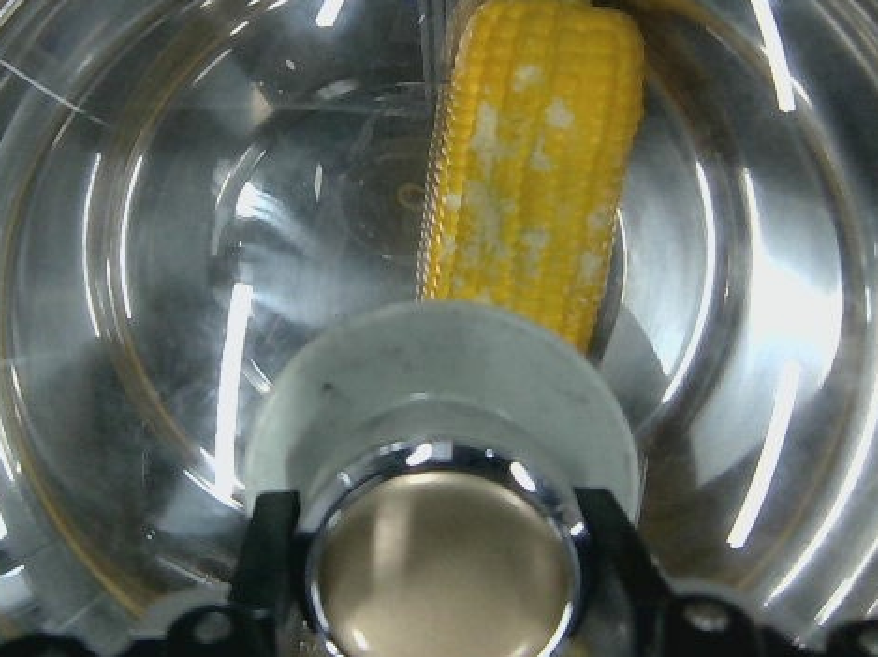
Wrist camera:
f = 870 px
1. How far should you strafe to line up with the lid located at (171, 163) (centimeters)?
It comes to 7.4 centimeters to the left.
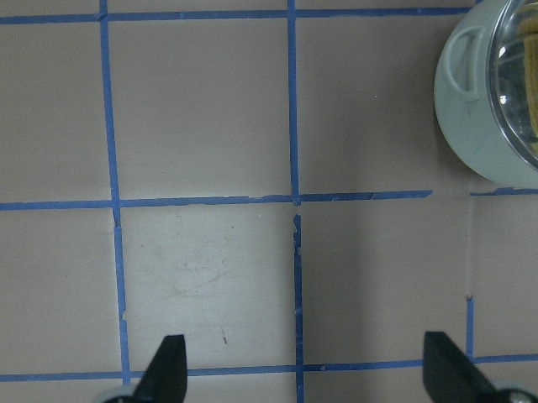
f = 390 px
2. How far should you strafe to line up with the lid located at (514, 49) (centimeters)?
It comes to 22.4 centimeters to the right.
